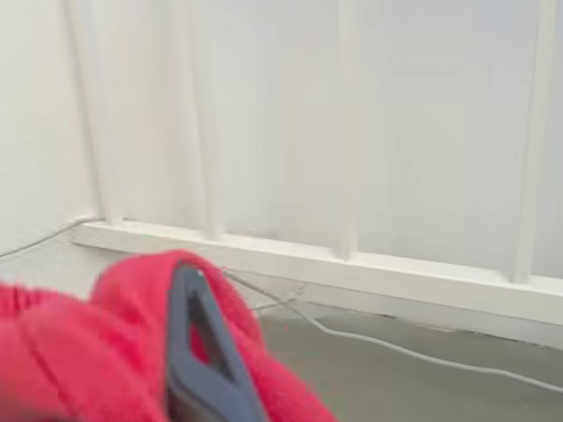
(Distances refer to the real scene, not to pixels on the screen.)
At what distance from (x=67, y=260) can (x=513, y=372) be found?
2.211 feet

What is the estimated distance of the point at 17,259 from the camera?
969 millimetres

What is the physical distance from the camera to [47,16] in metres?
0.864

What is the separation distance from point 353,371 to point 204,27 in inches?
20.05

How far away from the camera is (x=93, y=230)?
0.970m

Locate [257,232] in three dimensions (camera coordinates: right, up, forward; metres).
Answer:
(-0.043, -0.038, 1.118)

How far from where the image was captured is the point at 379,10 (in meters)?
0.945

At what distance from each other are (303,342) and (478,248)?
0.289m

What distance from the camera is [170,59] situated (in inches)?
37.93

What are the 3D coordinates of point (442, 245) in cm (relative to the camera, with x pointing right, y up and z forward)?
(23.7, -5.3, 102.8)

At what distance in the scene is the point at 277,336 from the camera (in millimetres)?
999

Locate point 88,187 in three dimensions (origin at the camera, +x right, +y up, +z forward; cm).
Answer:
(-30.5, 3.9, 97.6)

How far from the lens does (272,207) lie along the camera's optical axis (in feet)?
3.687

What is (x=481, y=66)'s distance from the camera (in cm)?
92.5

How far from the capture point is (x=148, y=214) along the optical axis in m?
1.030

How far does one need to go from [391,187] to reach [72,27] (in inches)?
21.05

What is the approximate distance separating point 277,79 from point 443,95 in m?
0.249

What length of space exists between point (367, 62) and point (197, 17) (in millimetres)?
284
